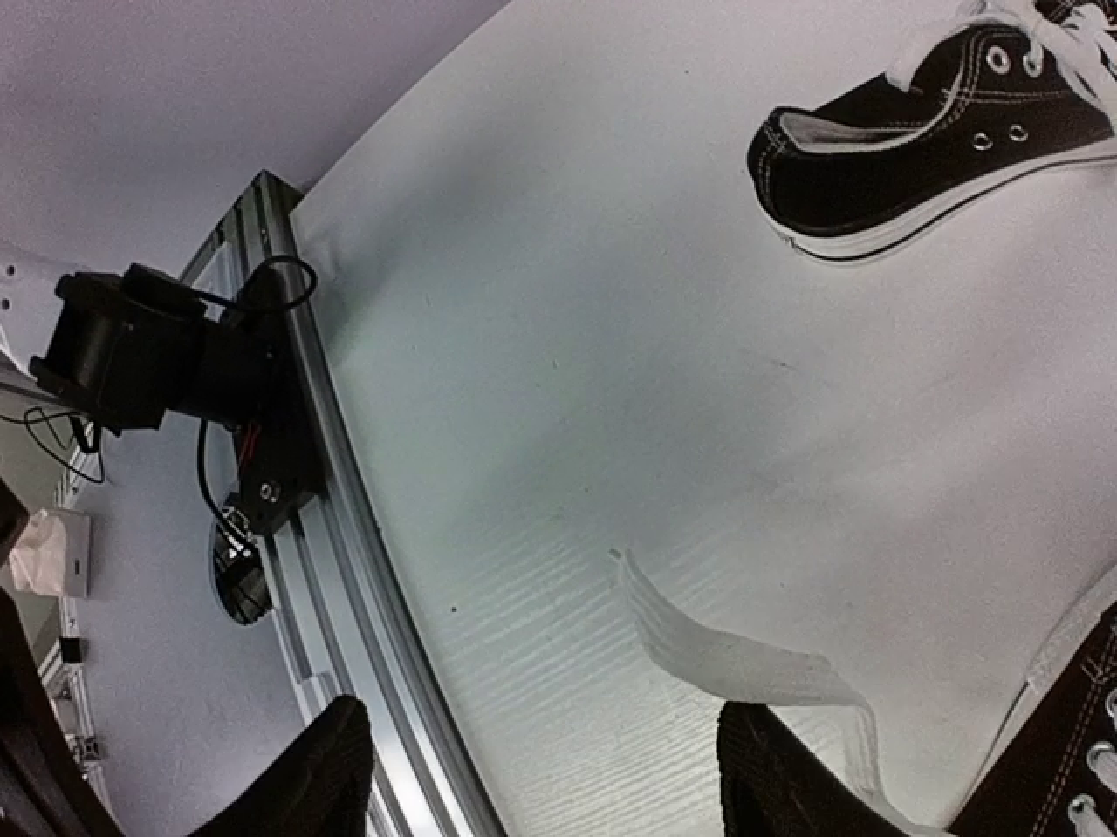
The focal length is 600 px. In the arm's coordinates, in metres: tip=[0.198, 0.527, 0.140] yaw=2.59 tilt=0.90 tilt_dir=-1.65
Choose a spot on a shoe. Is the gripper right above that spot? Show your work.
Shoe: pixel (999, 95)
Spot straight below the gripper: (734, 651)
Error right in the image ≈ 0.134 m
Error up in the image ≈ 0.171 m
Image right, in the arm's axes = (cos(yaw), sin(yaw)) = (cos(2.59), sin(2.59)) = (-0.852, 0.524)
Image up, in the arm's axes = (-sin(yaw), cos(yaw)) = (-0.524, -0.852)
Move = error right × image right + error up × image up = 0.134 × (-0.852, 0.524) + 0.171 × (-0.524, -0.852) = (-0.204, -0.075) m
New position = tip + move = (0.198, 0.527) + (-0.204, -0.075) = (-0.006, 0.452) m
Distance to move = √((-0.204)² + (-0.075)²) = 0.217 m
Lined up (within 0.02 m)? 0.217 ≥ 0.02, so no
